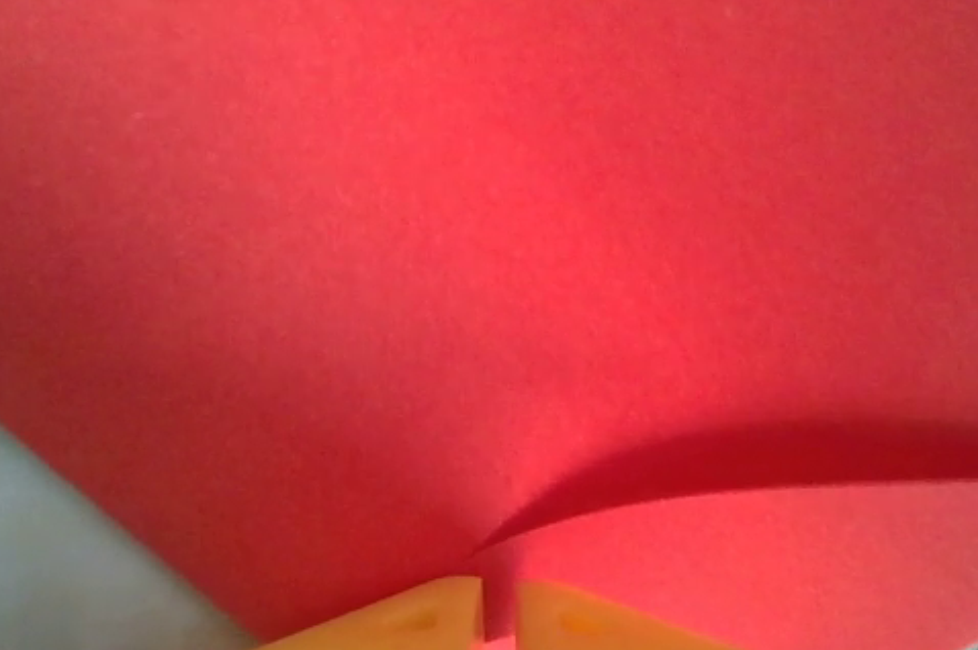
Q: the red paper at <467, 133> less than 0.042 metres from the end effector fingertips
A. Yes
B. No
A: B. No
